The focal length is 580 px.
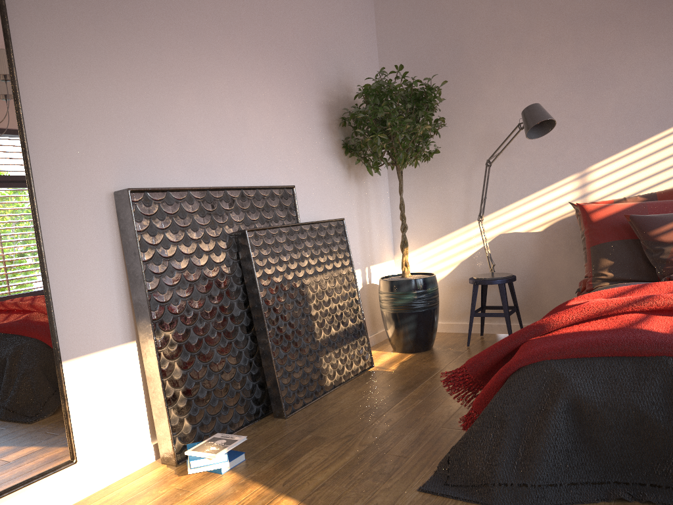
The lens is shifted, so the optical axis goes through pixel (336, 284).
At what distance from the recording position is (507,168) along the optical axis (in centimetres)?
433

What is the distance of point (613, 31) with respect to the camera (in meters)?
3.85

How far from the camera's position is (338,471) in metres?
2.40

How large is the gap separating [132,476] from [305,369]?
110 cm

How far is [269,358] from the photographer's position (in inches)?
121

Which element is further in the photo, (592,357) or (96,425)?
(96,425)

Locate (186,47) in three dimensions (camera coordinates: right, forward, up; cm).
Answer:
(-75, 291, 119)

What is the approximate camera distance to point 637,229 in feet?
10.8

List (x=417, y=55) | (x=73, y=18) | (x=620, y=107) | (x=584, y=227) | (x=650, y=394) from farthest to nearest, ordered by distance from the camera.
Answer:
(x=417, y=55) > (x=620, y=107) > (x=584, y=227) > (x=73, y=18) > (x=650, y=394)

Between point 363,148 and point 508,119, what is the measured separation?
1.15 metres

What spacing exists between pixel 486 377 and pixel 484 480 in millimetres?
615

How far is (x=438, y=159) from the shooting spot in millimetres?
4596

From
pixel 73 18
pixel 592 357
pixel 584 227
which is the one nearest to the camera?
pixel 592 357

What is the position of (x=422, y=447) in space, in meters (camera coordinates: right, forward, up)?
(0.38, 2.56, -0.72)

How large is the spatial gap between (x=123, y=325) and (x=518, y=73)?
3.25 meters

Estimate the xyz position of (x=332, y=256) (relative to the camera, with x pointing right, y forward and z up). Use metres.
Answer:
(-0.02, 3.72, 0.18)

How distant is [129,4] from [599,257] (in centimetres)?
283

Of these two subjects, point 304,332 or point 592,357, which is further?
point 304,332

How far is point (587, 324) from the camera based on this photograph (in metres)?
2.31

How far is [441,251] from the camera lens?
4.70m

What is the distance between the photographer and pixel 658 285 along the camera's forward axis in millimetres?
2501

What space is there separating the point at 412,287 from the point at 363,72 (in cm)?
174

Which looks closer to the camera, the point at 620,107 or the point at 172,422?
the point at 172,422
